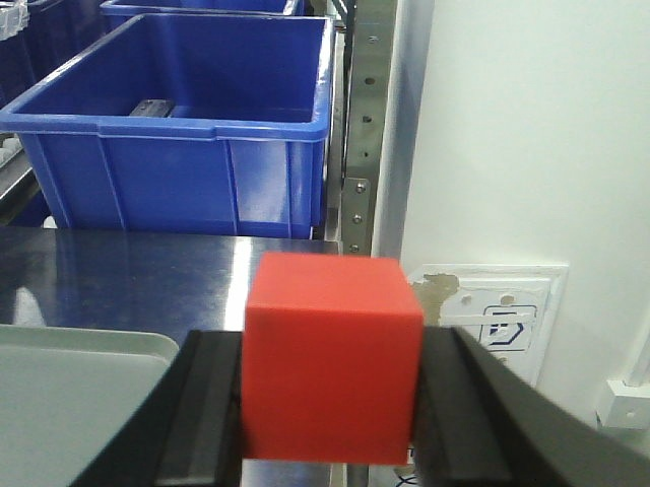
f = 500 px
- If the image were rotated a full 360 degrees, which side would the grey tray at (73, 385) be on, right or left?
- Left
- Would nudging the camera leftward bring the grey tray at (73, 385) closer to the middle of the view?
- Yes
